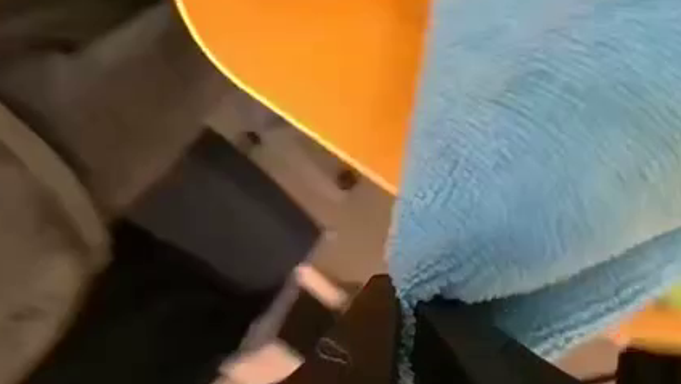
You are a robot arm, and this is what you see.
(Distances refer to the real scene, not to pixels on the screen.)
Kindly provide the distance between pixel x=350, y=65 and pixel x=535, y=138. 15.3 centimeters
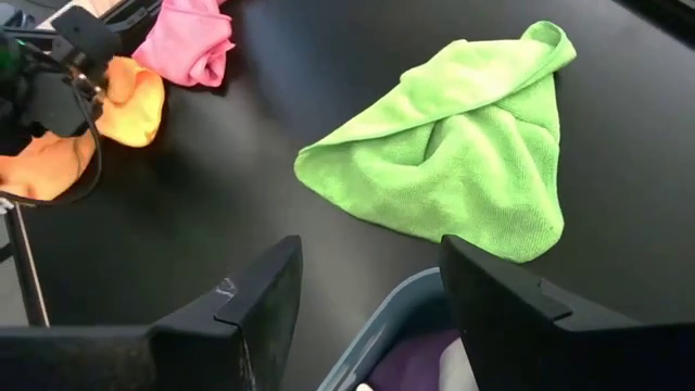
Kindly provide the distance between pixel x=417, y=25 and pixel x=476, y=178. 21.0 centimeters
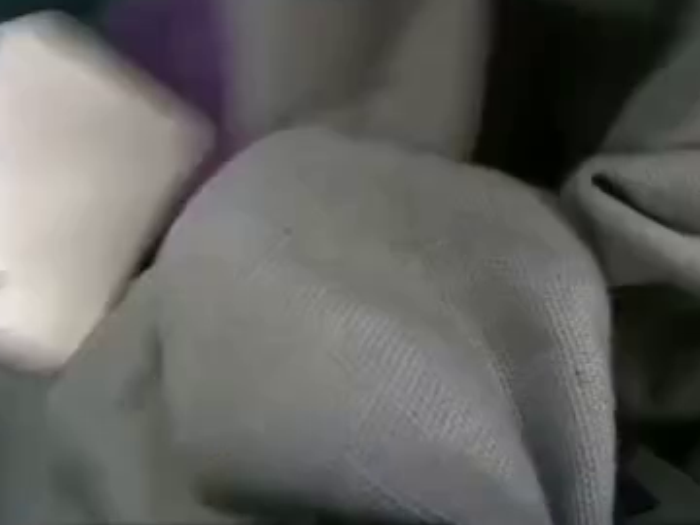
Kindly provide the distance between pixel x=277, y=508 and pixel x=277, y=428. 0.8 centimeters
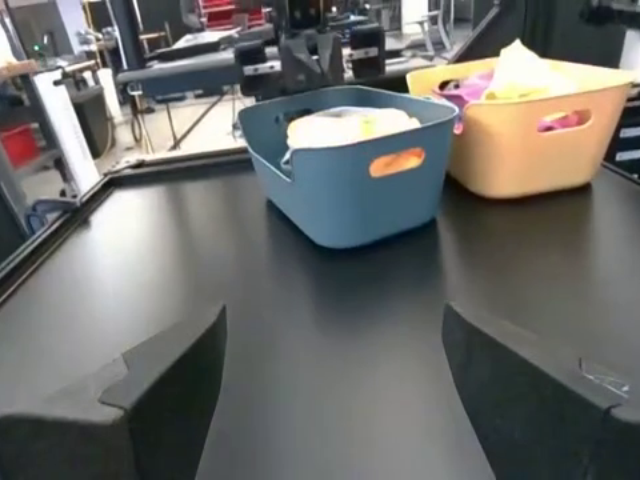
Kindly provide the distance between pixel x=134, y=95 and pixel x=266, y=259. 91.7 centimeters
